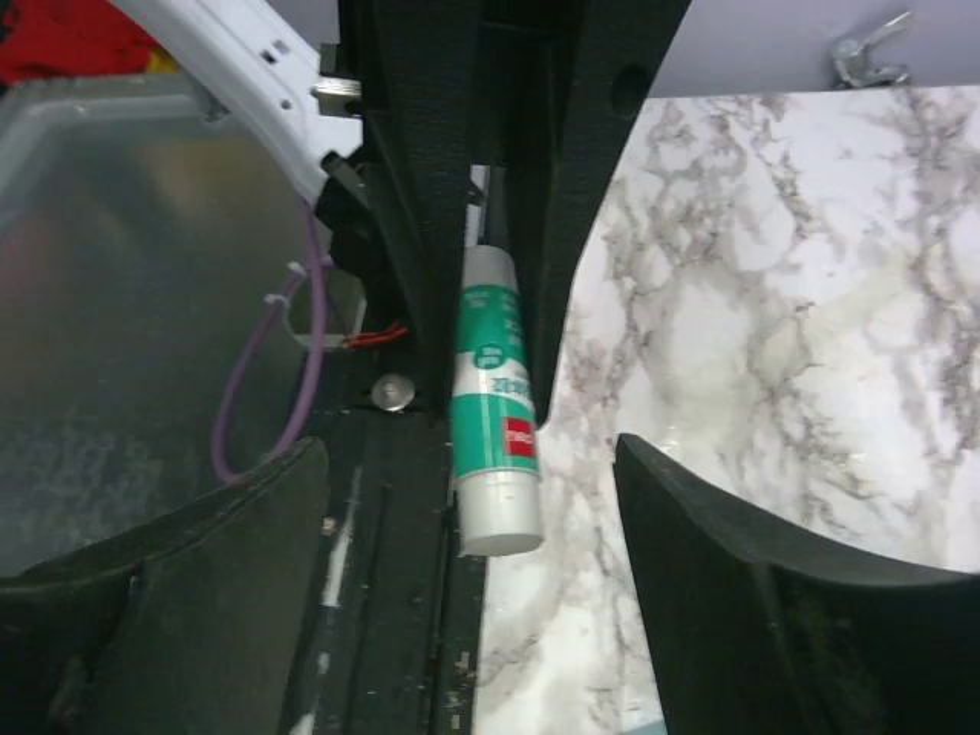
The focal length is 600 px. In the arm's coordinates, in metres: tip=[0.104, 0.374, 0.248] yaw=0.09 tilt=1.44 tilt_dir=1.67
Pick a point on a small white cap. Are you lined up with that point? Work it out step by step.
Small white cap: at (498, 501)
Where the gripper would land if lowered vertically: (471, 450)
Offset right in the image ≈ 0.008 m
Offset up in the image ≈ -0.021 m
Image right, in the arm's axes = (cos(yaw), sin(yaw)) = (cos(0.09), sin(0.09)) = (0.996, 0.090)
Image up, in the arm's axes = (-sin(yaw), cos(yaw)) = (-0.090, 0.996)
Move = offset right × image right + offset up × image up = 0.008 × (0.996, 0.090) + (-0.021) × (-0.090, 0.996) = (0.010, -0.020) m
Goal = tip + move = (0.104, 0.374) + (0.010, -0.020) = (0.114, 0.354) m
Distance to move = √(0.010² + (-0.020)²) = 0.022 m
Lined up (within 0.02 m)? 0.022 ≥ 0.02, so no
